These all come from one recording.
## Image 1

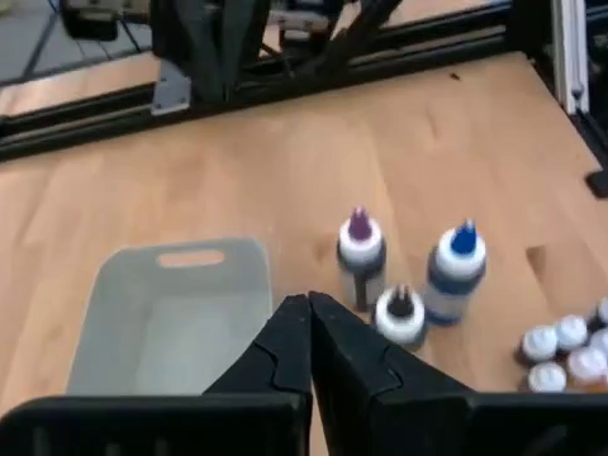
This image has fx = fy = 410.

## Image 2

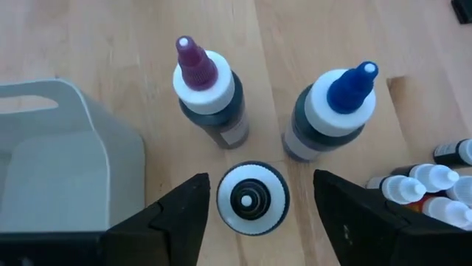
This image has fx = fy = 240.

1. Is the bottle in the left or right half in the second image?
right
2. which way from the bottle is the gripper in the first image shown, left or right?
left
